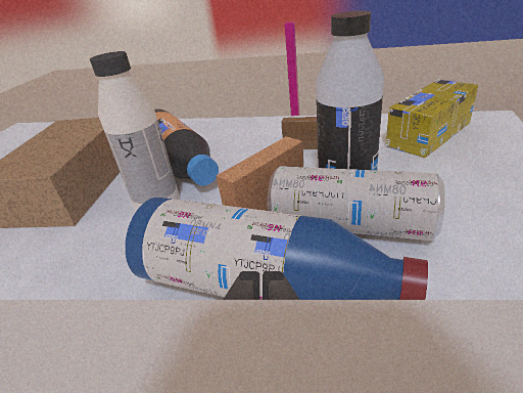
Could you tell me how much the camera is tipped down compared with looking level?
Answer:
34°.
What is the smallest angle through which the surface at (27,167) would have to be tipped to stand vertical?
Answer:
90°.
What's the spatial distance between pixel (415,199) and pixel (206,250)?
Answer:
15.5 centimeters.
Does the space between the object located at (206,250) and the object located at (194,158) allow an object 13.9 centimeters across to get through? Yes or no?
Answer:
No.
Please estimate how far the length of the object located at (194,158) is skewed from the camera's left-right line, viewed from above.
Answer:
58°.
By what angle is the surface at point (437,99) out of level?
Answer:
0°.
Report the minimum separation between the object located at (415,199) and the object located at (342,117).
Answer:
0.8 centimeters.
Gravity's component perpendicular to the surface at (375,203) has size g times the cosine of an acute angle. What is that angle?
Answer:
55°.
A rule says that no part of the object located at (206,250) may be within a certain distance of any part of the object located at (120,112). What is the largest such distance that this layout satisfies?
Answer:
5.7 centimeters.
